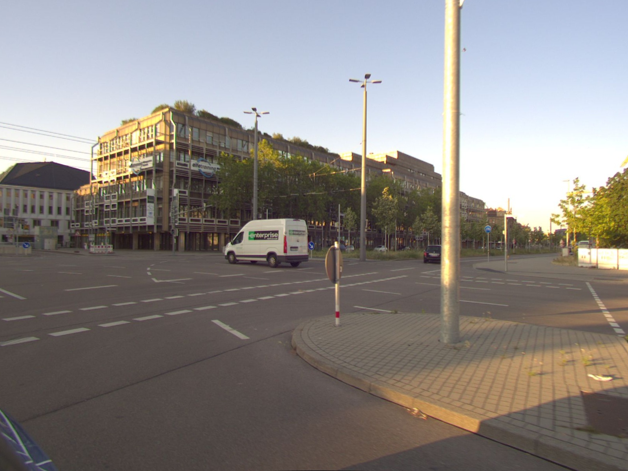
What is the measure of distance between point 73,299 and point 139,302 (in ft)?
6.27

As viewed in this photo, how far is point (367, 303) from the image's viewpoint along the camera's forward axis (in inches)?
415

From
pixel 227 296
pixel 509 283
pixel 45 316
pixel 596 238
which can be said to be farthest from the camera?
pixel 596 238

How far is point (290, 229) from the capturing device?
21227 mm

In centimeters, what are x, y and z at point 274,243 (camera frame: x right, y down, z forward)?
(-218, 41, 2194)

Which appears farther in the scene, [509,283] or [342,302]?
[509,283]

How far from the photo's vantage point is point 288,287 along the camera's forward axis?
13.8m

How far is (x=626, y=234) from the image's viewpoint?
7015cm

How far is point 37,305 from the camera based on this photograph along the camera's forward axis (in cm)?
914

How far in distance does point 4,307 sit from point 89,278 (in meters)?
7.00

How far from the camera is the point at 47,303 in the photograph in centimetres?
935

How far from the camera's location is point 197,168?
60.5m

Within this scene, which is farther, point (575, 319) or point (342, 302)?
point (342, 302)

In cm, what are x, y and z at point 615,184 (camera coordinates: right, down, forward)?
(5798, -961, 7422)

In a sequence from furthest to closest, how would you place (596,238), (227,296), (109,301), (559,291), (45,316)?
(596,238) > (559,291) > (227,296) > (109,301) > (45,316)

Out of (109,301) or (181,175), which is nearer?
(109,301)

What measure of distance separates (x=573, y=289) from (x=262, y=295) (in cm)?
1267

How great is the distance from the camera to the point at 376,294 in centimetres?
1250

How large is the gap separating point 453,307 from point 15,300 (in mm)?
10868

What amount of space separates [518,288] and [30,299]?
53.6ft

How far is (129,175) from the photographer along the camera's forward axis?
6231 cm

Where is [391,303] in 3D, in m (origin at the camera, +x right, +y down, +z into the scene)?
(2.10, 1.77, 10.51)

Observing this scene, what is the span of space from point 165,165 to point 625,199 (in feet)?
264
